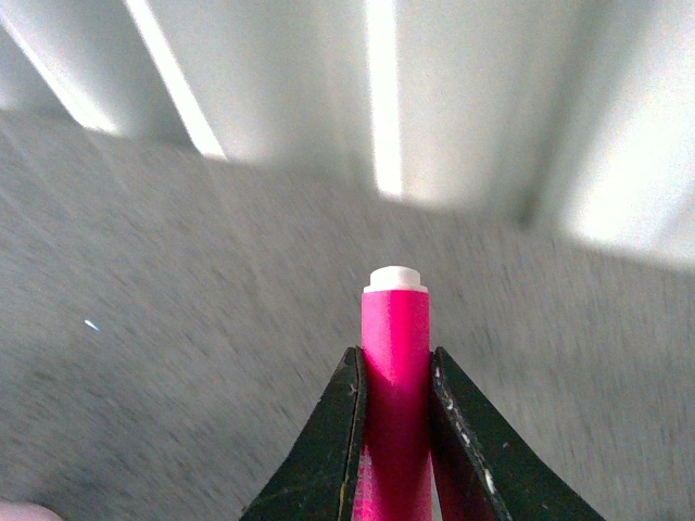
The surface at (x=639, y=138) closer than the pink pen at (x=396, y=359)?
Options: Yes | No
No
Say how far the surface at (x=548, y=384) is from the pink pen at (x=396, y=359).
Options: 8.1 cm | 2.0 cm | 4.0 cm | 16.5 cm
16.5 cm
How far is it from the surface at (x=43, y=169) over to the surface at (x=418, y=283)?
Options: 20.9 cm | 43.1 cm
43.1 cm
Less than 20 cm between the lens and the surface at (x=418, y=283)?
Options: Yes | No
Yes
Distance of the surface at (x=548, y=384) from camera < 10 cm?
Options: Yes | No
No
